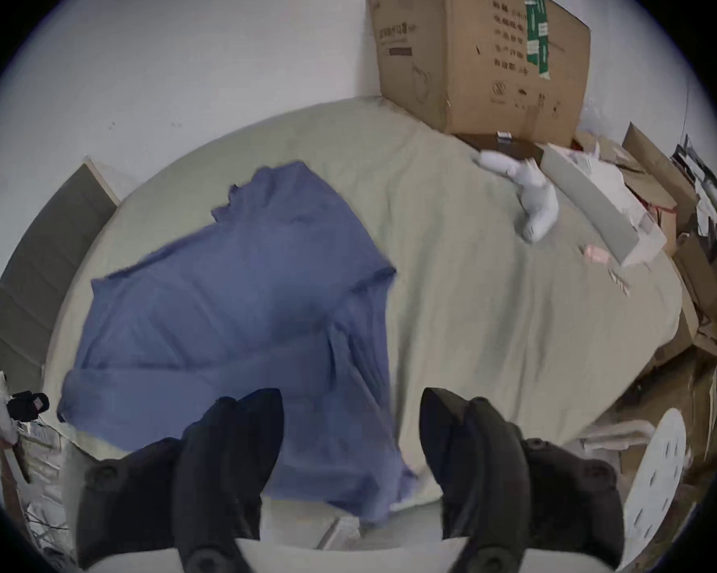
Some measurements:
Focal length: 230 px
<question>How far is the point at (147,268) from me, looking through this camera, in cm?</question>
<answer>~30.2cm</answer>
<question>How far is the point at (547,319) from me, looking through this camera, in cm?</question>
<answer>~20.0cm</answer>
<question>How far is the point at (340,321) from me, looking through this camera, in cm?</question>
<answer>~21.4cm</answer>
<question>How far is the point at (342,266) from me, looking through this camera, in cm?</question>
<answer>~25.5cm</answer>
<question>How far is the point at (381,246) from me, looking through this camera, in cm?</question>
<answer>~27.3cm</answer>
